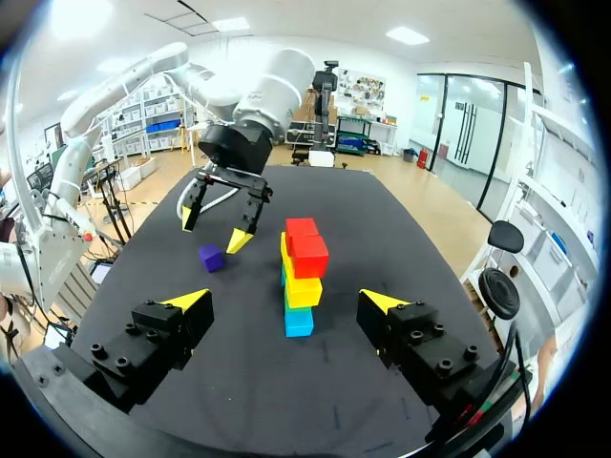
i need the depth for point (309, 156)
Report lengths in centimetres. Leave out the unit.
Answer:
250.7
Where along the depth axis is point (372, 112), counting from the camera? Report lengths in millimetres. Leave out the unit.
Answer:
3745
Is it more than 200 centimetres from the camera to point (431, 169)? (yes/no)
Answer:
yes
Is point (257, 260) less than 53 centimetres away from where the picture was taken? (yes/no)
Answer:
yes
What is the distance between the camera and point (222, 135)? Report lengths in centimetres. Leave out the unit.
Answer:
21.8
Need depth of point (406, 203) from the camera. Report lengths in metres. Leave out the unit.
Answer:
2.195
